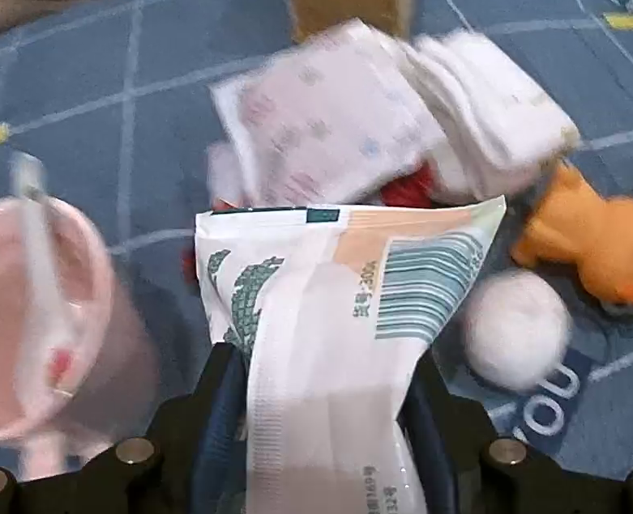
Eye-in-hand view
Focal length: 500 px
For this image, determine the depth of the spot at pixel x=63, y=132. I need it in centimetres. 29.9 cm
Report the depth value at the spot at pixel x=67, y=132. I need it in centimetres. 29.9 cm
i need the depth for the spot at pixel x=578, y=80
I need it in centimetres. 29.6 cm
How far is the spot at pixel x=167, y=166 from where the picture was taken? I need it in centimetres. 27.6 cm
